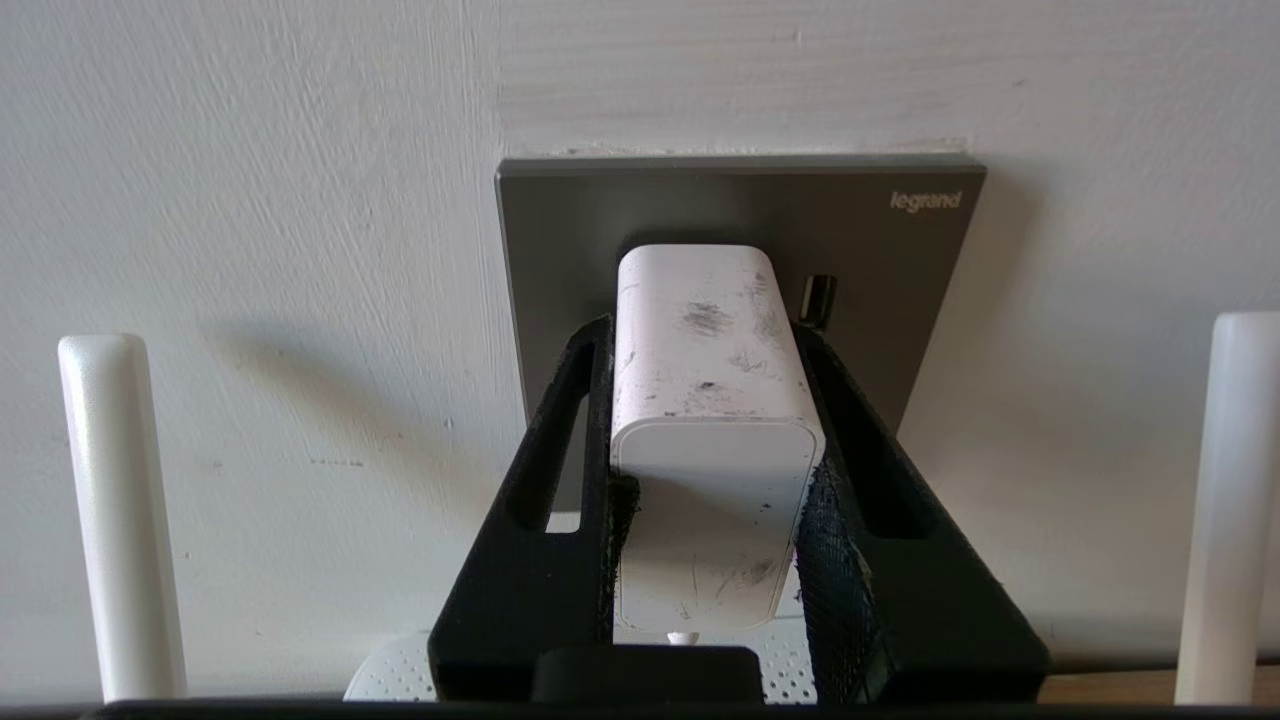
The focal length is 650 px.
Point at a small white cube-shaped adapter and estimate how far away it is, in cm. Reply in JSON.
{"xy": [717, 441], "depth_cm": 8.9}
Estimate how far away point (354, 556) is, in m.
0.180
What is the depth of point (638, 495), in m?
0.095
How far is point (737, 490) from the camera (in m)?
0.095
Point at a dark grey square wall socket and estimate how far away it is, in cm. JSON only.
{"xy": [855, 221], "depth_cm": 11.7}
